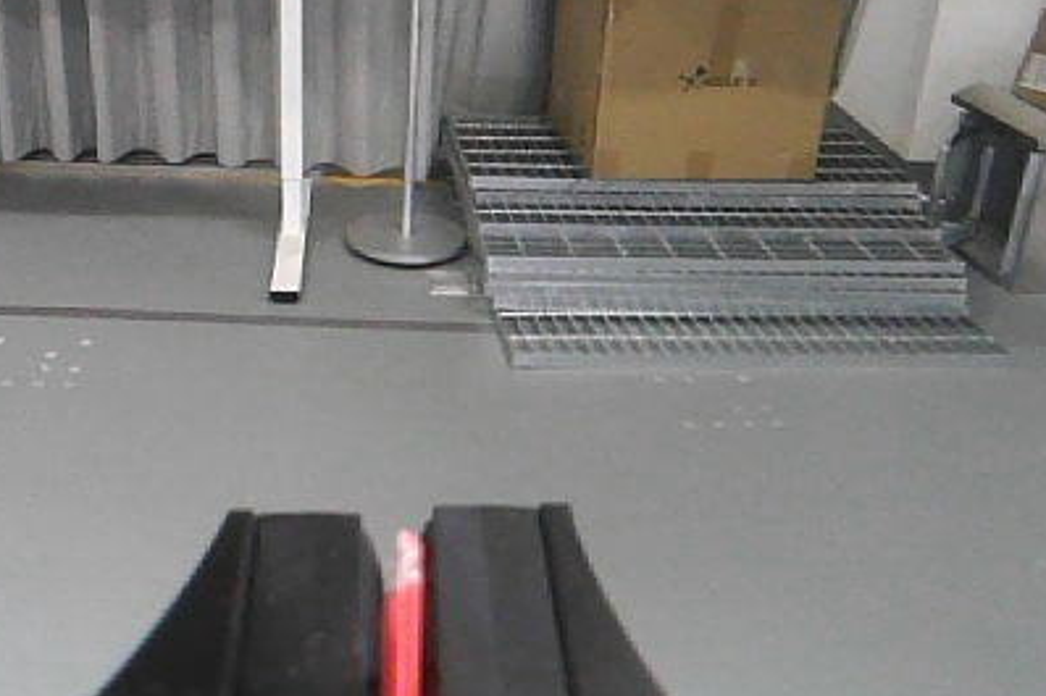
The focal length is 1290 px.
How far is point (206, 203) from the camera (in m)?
3.036
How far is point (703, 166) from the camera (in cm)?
269.2
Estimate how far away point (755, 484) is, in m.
2.044
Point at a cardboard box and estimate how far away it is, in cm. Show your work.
Location: (697, 24)
Edge pixels: (555, 15), (844, 15)
Size in pixels = 844 − 555 = 289 px
Real size ≈ 62.1 cm
Depth = focal length × real size ÷ size in pixels = 1290 × 62.1 ÷ 289 = 277.2 cm
